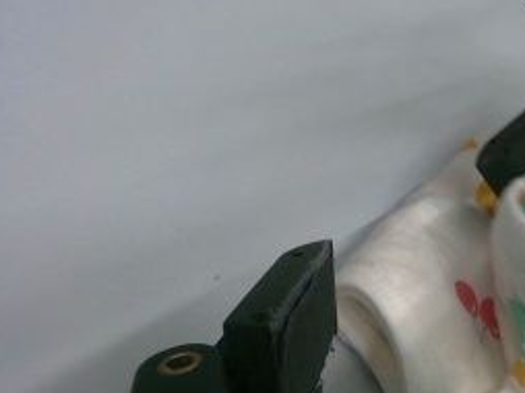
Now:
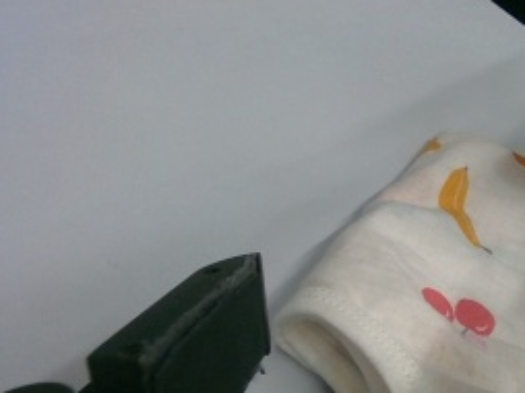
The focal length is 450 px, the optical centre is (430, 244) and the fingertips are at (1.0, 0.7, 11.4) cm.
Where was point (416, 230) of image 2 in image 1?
[455, 223]
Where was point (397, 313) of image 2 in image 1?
[428, 300]
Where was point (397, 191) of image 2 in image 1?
[439, 185]
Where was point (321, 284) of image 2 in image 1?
[364, 262]
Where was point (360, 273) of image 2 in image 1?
[401, 257]
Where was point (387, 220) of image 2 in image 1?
[429, 211]
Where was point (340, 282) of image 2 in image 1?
[382, 263]
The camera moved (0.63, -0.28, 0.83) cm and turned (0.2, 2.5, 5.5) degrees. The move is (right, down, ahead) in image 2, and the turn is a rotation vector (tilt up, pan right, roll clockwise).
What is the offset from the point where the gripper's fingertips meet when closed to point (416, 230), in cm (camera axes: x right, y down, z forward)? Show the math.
Same point in image 1: (455, 223)
Lens distortion: small
With the camera's turn undone = (455, 223) rotated by (-0.2, -2.5, -5.5) degrees = (433, 223)
Shift in x = 433 - 416 = 17 px
Pixels from centre = 433 - 430 = 3 px
Depth = (focal length * move right - pixels from centre * move ahead) / shift = (450 * 0.63 - 3 * 0.83) / 17 = (283.5 - 2.49) / 17 = 281.01 / 17 = 16.5 cm
Right of the camera = (x - centre x) * depth / focal length = (416 - 430) * 16.5 / 450 = -0.5 cm
Down from the camera = (y - centre y) * depth / focal length = (230 - 244) * 16.5 / 450 = -0.5 cm
Offset = (right, down, depth) - fingertips = (-0.5, -0.5, 16.5) - (1.0, 0.7, 11.4) = (-1.5, -1.2, 5.1) cm
Between the fingers? no
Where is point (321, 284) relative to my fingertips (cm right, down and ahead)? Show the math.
Same point in image 1: (364, 262)
Lens distortion: small
With the camera's turn undone = (364, 262) rotated by (-0.2, -2.5, -5.5) degrees = (346, 271)
Shift in x = 346 - 321 = 25 px
Pixels from centre = 346 - 430 = -84 px
Depth = (focal length * move right - pixels from centre * move ahead) / shift = (450 * 0.63 - (-84) * 0.83) / 25 = (283.5 - (-69.72)) / 25 = 353.22 / 25 = 14.1 cm
Right of the camera = (x - centre x) * depth / focal length = (321 - 430) * 14.1 / 450 = -3.4 cm
Down from the camera = (y - centre y) * depth / focal length = (284 - 244) * 14.1 / 450 = 1.3 cm
Offset = (right, down, depth) - fingertips = (-3.4, 1.3, 14.1) - (1.0, 0.7, 11.4) = (-4.4, 0.6, 2.7) cm
Between the fingers? no
